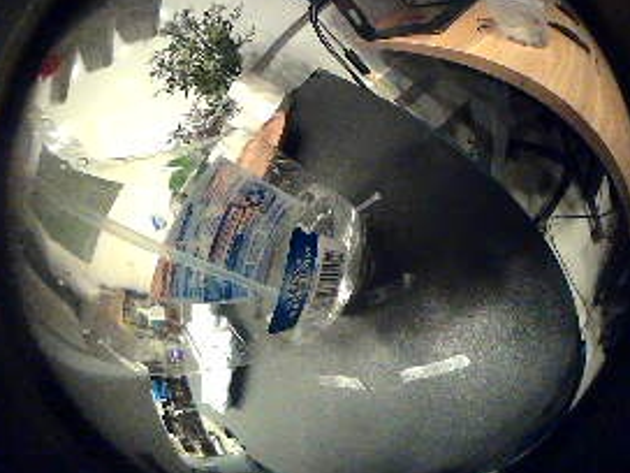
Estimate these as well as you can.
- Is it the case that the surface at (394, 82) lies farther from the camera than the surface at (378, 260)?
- Yes.
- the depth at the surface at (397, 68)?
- 407 millimetres.
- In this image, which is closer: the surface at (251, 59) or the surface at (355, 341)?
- The surface at (355, 341).
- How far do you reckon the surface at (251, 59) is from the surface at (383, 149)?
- 566 millimetres.
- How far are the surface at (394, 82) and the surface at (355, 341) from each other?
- 789 millimetres.
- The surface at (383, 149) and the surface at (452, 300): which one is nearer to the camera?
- The surface at (452, 300).
